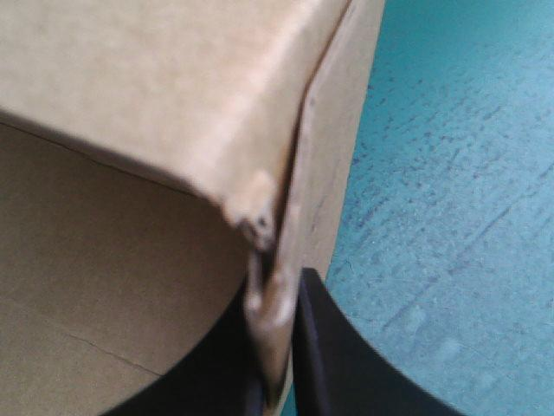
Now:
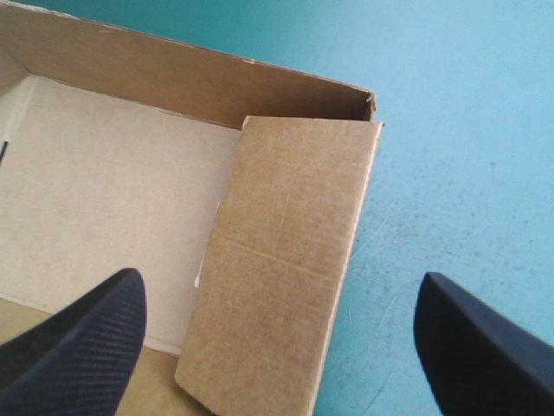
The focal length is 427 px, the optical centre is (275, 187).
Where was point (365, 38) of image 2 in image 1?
out of view
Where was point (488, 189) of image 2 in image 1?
out of view
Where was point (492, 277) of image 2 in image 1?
out of view
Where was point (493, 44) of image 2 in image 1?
out of view
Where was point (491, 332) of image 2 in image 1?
on the gripper
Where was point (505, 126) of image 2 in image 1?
out of view
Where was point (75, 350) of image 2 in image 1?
on the gripper
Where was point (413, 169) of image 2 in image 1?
out of view
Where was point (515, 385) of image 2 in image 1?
on the gripper
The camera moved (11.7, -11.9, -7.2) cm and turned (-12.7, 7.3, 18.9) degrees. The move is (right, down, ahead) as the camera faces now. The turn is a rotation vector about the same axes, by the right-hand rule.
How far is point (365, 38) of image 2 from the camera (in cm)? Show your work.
Same point in image 1: out of view, so can't triangulate
Estimated depth ~ 34.5 cm
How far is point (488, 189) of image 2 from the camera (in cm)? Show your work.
Same point in image 1: out of view, so can't triangulate
Estimated depth ~ 32.2 cm
